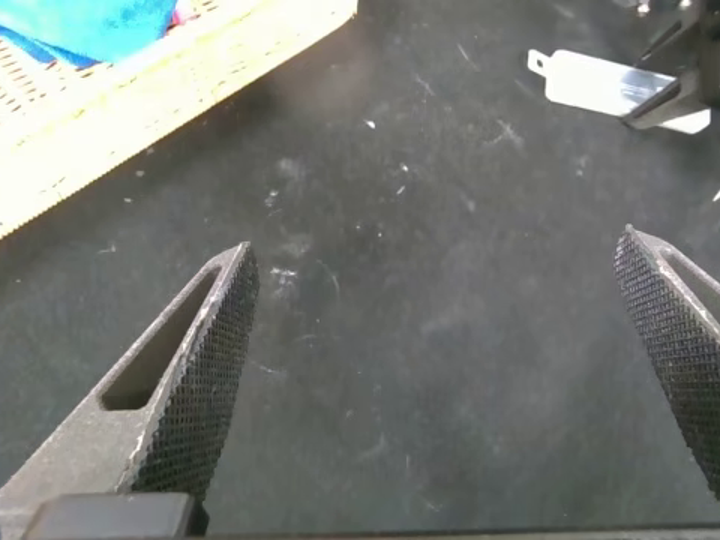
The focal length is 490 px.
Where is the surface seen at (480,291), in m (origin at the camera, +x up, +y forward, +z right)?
(-0.014, 0.301, 0.077)

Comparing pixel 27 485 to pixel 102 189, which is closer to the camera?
pixel 27 485

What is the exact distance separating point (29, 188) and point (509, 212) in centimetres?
27.7

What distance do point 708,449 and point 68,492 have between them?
107 mm

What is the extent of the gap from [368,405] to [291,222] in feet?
0.389

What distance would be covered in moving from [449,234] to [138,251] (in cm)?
18.6

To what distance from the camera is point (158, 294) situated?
0.932 feet

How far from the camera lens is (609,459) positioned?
0.285 m

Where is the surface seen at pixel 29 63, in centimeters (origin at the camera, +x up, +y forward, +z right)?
(12.0, 29.5, -19.2)

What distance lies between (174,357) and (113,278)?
0.221 metres

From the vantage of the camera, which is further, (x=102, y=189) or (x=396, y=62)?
(x=396, y=62)

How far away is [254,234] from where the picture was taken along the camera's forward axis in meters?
0.297

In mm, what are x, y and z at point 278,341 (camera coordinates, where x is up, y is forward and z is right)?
(-41, 283, -46)

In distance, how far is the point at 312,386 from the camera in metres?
0.279

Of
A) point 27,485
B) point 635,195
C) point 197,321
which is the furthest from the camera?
point 635,195

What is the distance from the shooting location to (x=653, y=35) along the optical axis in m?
0.368

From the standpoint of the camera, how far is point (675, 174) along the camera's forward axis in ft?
1.111

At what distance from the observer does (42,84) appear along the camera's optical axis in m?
0.293

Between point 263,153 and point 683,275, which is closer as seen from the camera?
point 683,275

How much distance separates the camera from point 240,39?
28.0 cm

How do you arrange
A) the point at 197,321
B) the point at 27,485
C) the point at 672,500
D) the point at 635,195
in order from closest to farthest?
the point at 27,485
the point at 197,321
the point at 672,500
the point at 635,195

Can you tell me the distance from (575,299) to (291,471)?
0.203m

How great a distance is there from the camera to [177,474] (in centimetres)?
8.4
